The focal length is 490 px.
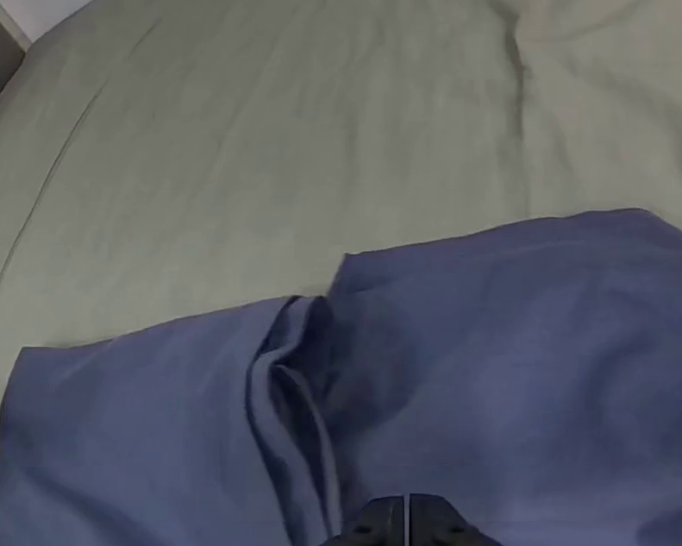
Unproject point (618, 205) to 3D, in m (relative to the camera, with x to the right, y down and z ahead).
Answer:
(0.139, -0.036, 0.219)

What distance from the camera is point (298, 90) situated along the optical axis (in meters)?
0.37

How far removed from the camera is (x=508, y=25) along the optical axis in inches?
12.84

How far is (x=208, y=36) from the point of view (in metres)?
0.50

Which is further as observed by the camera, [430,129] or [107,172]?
[107,172]

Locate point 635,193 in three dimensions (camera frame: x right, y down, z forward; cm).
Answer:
(15.0, -4.3, 21.9)

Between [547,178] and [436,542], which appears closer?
[436,542]

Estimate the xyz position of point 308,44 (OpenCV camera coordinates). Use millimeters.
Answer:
(-33, -203, 407)

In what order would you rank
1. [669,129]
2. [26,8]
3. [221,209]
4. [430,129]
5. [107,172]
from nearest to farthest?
[669,129] < [430,129] < [221,209] < [107,172] < [26,8]

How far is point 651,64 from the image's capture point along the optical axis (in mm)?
260

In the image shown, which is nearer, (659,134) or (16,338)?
(659,134)

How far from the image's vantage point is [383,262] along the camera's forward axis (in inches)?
9.53

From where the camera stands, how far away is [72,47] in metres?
0.77

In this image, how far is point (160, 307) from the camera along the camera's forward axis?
301mm

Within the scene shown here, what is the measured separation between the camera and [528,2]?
0.34 metres

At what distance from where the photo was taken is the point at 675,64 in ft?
0.83

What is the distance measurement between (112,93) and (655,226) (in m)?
0.57

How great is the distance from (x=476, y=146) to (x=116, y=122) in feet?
1.27

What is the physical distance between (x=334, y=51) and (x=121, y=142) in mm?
225

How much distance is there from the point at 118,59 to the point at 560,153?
0.60 m

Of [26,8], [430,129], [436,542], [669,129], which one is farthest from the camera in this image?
[26,8]

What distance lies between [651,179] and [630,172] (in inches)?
0.47

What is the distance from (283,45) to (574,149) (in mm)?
292
